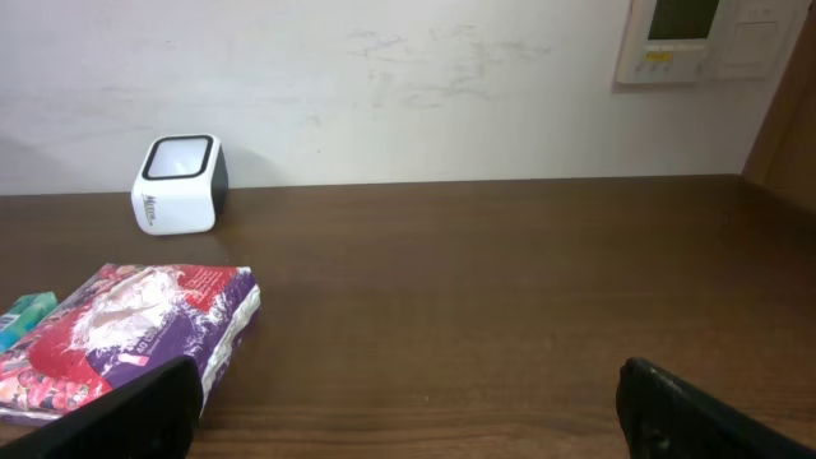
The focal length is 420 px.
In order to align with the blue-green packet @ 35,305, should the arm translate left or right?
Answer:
For the blue-green packet @ 35,305, it's left.
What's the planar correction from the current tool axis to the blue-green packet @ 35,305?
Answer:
Move 276 millimetres to the left and 108 millimetres down.
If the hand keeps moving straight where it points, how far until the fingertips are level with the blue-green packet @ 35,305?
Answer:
179 millimetres more.
